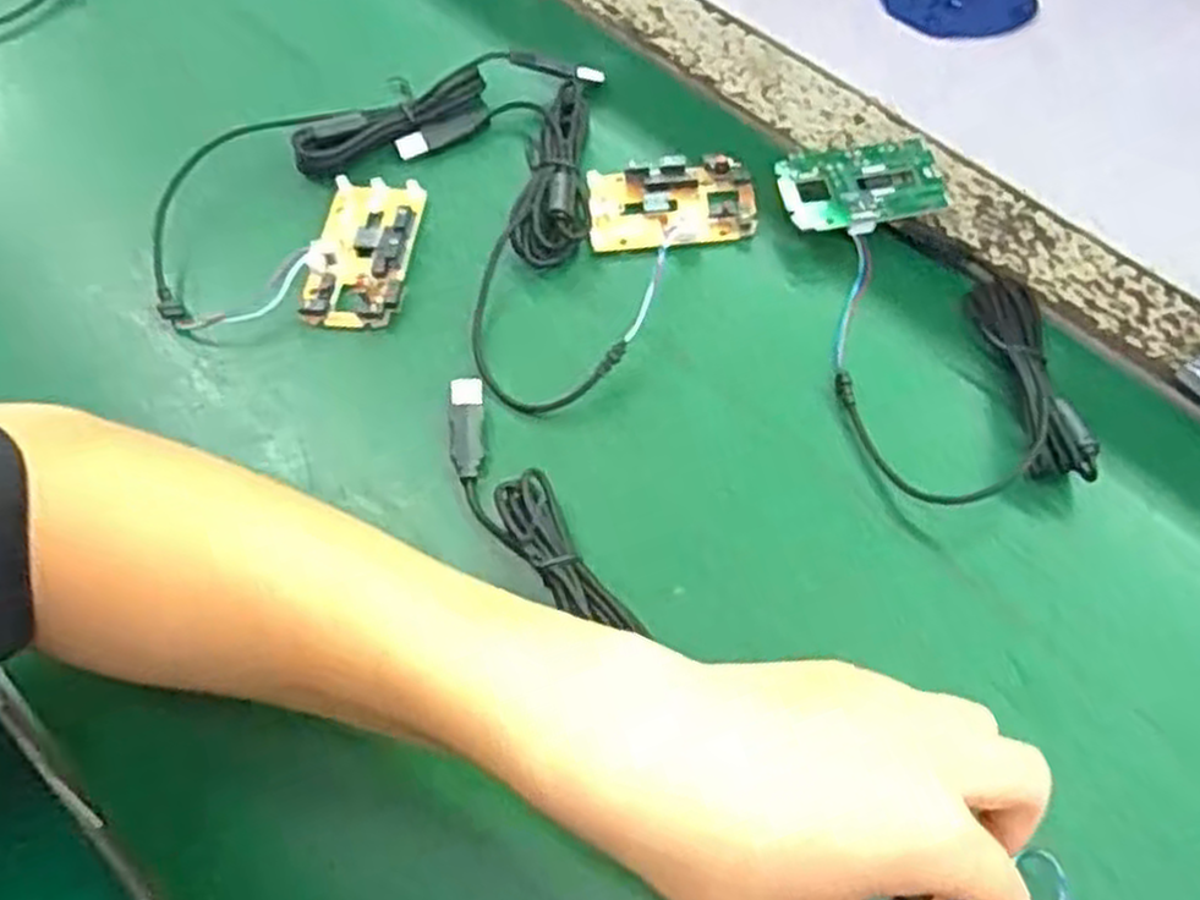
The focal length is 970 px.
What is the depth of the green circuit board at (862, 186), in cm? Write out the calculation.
Endpoints: (780, 199), (943, 179)
Actual span ≈ 7.8 cm
Span in the image = √((943 - 780)² + (199 - 179)²) = 164 px
Depth = focal length × actual span / span in the image = 970 × 7.8 / 164 = 46.1 cm
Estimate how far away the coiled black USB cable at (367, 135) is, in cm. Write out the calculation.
Endpoints: (172, 329), (584, 64)
Actual span ≈ 24.2 cm
Span in the image = √((584 - 172)² + (329 - 64)²) = 490 px
Depth = focal length × actual span / span in the image = 970 × 24.2 / 490 = 47.9 cm
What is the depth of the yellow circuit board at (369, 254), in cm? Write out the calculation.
Endpoints: (379, 178), (341, 330)
Actual span ≈ 7.3 cm
Span in the image = √((379 - 341)² + (330 - 178)²) = 157 px
Depth = focal length × actual span / span in the image = 970 × 7.3 / 157 = 45.1 cm
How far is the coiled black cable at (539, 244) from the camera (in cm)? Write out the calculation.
Endpoints: (514, 103), (559, 411)
Actual span ≈ 14.5 cm
Span in the image = √((559 - 514)² + (411 - 103)²) = 311 px
Depth = focal length × actual span / span in the image = 970 × 14.5 / 311 = 45.2 cm
